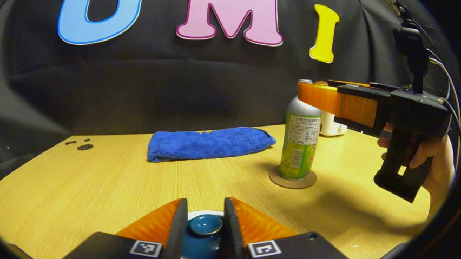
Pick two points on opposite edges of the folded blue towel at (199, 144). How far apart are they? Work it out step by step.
Actual size ≈ 33.9 cm
Edges: (147, 147), (275, 140)
Size in the image = √((275 − 147)² + (147 − 140)²) = 128 px
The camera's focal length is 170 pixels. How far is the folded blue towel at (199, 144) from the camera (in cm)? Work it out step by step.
Depth = focal length × actual size ÷ size in the image = 170 × 33.9 ÷ 128 = 45.0 cm
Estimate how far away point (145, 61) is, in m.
0.464
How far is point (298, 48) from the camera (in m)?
0.529
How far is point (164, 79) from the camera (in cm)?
50.3
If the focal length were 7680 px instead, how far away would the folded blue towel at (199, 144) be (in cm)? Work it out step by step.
Depth = focal length × actual size ÷ size in the image = 7680 × 33.9 ÷ 128 = 2034.0 cm
